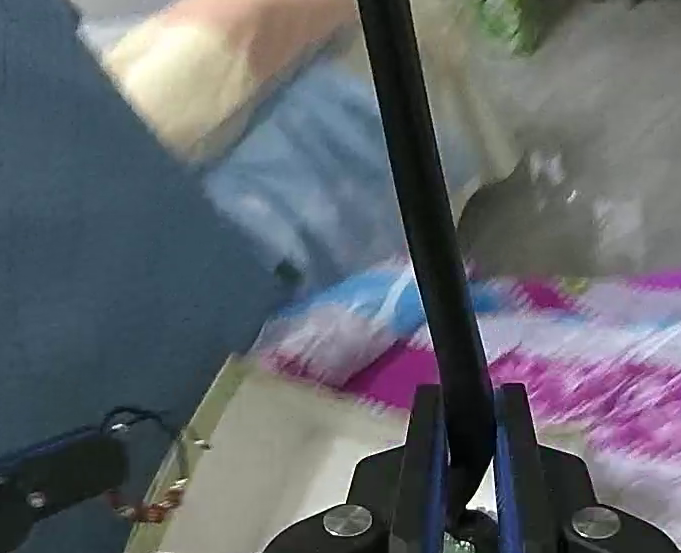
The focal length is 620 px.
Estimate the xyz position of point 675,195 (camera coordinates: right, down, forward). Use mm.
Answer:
(585, -141, 958)

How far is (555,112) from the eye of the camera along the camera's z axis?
1.240 m

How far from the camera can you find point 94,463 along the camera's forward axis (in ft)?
0.659

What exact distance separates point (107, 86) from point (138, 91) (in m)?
0.089

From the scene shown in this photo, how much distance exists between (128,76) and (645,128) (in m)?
0.992

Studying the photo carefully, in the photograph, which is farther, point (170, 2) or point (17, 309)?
point (170, 2)

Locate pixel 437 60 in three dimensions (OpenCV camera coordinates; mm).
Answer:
(130, -303, 818)

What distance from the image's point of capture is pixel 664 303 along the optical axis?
51.1cm

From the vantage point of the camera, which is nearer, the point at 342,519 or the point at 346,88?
the point at 342,519

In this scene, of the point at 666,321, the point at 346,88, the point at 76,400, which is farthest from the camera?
the point at 346,88

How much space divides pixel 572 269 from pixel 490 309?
0.528 metres

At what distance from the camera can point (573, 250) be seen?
0.998 metres

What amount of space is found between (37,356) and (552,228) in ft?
2.944

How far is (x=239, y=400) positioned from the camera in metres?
0.417

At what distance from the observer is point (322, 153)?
2.019 feet

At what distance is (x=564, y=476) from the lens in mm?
88

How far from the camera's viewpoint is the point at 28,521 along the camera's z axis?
0.165 meters

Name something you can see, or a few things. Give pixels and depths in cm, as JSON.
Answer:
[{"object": "black hair stick", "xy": [387, 26], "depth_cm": 8.6}]
